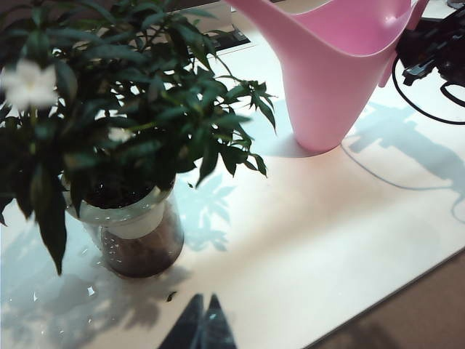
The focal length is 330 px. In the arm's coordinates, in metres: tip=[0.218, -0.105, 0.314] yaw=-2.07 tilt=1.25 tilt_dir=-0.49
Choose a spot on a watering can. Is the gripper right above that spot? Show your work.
Watering can: pixel (335, 49)
Where the gripper would land: below the picture
Offset right in the picture ≈ 0.112 m
Offset up in the picture ≈ 0.321 m
Picture right, in the arm's axes = (cos(yaw), sin(yaw)) = (cos(-2.07), sin(-2.07)) = (-0.479, -0.878)
Picture up, in the arm's axes = (-sin(yaw), cos(yaw)) = (0.878, -0.479)
Move = offset right · picture right + offset up · picture up = 0.112 · (-0.479, -0.878) + 0.321 · (0.878, -0.479) = (0.228, -0.252) m
Target = tip + move = (0.218, -0.105) + (0.228, -0.252) = (0.446, -0.357) m
Length of the move = √(0.228² + (-0.252)²) = 0.340 m
Lined up (within 0.02 m)? 0.340 ≥ 0.02, so no
